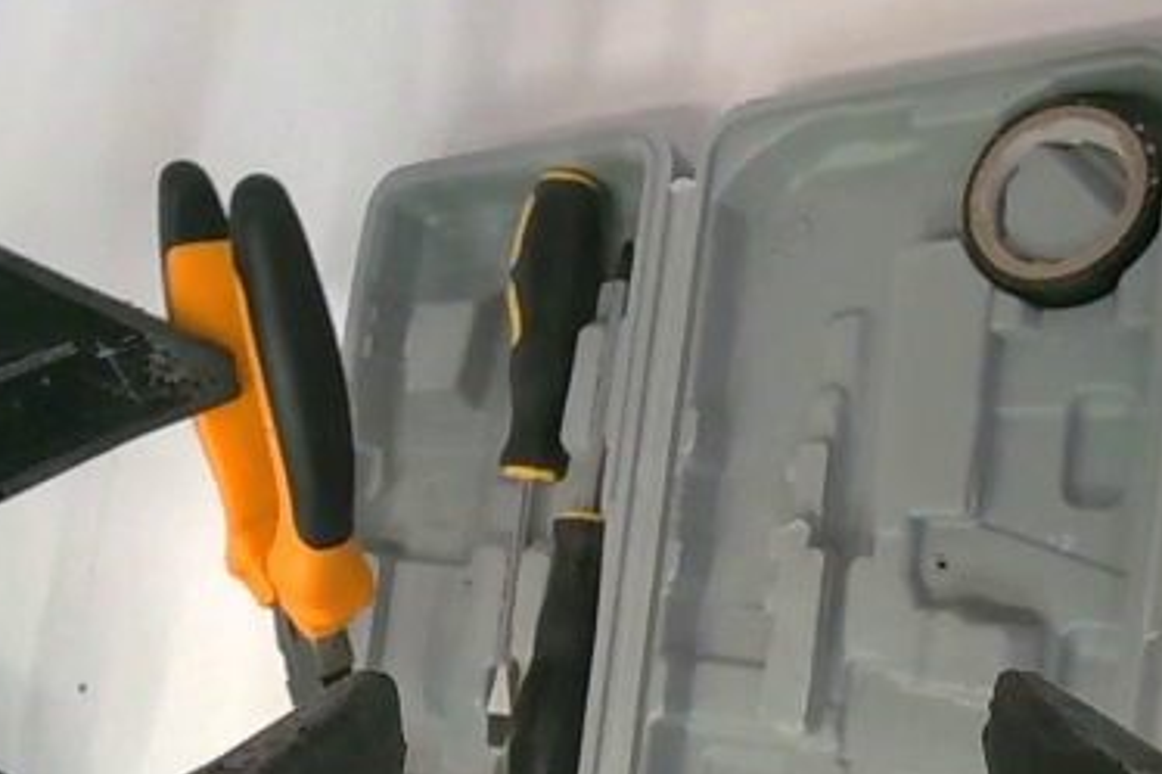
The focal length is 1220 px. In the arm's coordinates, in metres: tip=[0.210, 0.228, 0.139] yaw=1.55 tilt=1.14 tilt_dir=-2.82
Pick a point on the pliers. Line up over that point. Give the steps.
Pliers: at (243, 290)
Going straight down, the gripper lands at: (1061, 706)
Gap right in the picture: about -0.138 m
Gap up in the picture: about 0.088 m
Picture right, in the arm's axes = (cos(yaw), sin(yaw)) = (cos(1.55), sin(1.55)) = (0.021, 1.000)
Picture up, in the arm's axes = (-sin(yaw), cos(yaw)) = (-1.000, 0.021)
Move = gap right * picture right + gap up * picture up = -0.138 * (0.021, 1.000) + 0.088 * (-1.000, 0.021) = (-0.091, -0.136) m
New position = tip + move = (0.210, 0.228) + (-0.091, -0.136) = (0.119, 0.092) m
Length of the move = sqrt((-0.091)^2 + (-0.136)^2) = 0.164 m
Lined up to begin with (within 0.02 m)? 0.164 >= 0.02, so no
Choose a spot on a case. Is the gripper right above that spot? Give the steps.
Case: at (899, 486)
Going straight down, the gripper lands at: (1061, 706)
Gap right in the picture: about -0.029 m
Gap up in the picture: about 0.048 m
Picture right, in the arm's axes = (cos(yaw), sin(yaw)) = (cos(1.55), sin(1.55)) = (0.021, 1.000)
Picture up, in the arm's axes = (-sin(yaw), cos(yaw)) = (-1.000, 0.021)
Move = gap right * picture right + gap up * picture up = -0.029 * (0.021, 1.000) + 0.048 * (-1.000, 0.021) = (-0.049, -0.028) m
New position = tip + move = (0.210, 0.228) + (-0.049, -0.028) = (0.161, 0.200) m
Length of the move = sqrt((-0.049)^2 + (-0.028)^2) = 0.056 m
Lined up (within 0.02 m)? 0.056 >= 0.02, so no
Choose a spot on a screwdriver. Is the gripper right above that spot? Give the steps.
Screwdriver: at (560, 228)
Going straight down, the gripper lands at: (1061, 706)
Gap right in the picture: about -0.125 m
Gap up in the picture: about 0.128 m
Picture right, in the arm's axes = (cos(yaw), sin(yaw)) = (cos(1.55), sin(1.55)) = (0.021, 1.000)
Picture up, in the arm's axes = (-sin(yaw), cos(yaw)) = (-1.000, 0.021)
Move = gap right * picture right + gap up * picture up = -0.125 * (0.021, 1.000) + 0.128 * (-1.000, 0.021) = (-0.131, -0.122) m
New position = tip + move = (0.210, 0.228) + (-0.131, -0.122) = (0.079, 0.106) m
Length of the move = sqrt((-0.131)^2 + (-0.122)^2) = 0.179 m
Lined up (within 0.02 m)? 0.179 >= 0.02, so no
